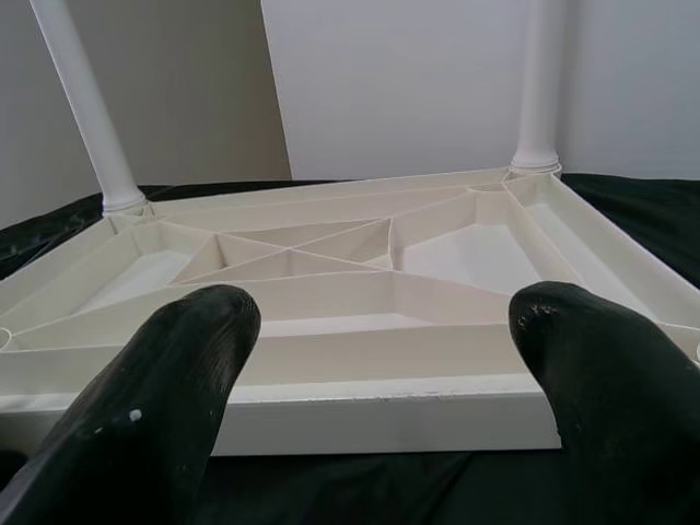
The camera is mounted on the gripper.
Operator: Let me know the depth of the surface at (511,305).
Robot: 0.100 m
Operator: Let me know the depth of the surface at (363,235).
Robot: 0.363 m
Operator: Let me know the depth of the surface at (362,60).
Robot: 0.543 m
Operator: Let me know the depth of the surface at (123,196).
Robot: 0.487 m
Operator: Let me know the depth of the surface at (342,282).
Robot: 0.268 m
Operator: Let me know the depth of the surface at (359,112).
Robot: 0.569 m
